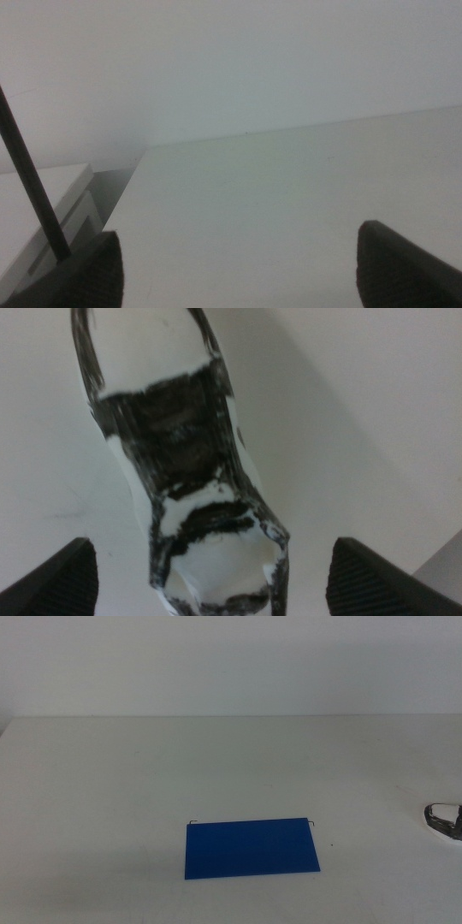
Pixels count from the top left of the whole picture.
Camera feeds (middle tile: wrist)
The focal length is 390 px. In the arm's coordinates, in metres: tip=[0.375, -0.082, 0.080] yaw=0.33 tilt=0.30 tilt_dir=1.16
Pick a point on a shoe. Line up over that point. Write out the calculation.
Shoe: pixel (194, 479)
Spot straight below the gripper: (213, 568)
Offset right in the image ≈ -0.006 m
Offset up in the image ≈ 0.029 m
Image right, in the arm's axes = (cos(yaw), sin(yaw)) = (cos(0.33), sin(0.33)) = (0.946, 0.324)
Image up, in the arm's axes = (-sin(yaw), cos(yaw)) = (-0.324, 0.946)
Move = offset right · image right + offset up · image up = -0.006 · (0.946, 0.324) + 0.029 · (-0.324, 0.946) = (-0.015, 0.025) m
New position = tip + move = (0.375, -0.082) + (-0.015, 0.025) = (0.360, -0.057) m
Distance to move = √((-0.015)² + 0.025²) = 0.029 m
Lined up to begin with (within 0.02 m)? 0.029 ≥ 0.02, so no
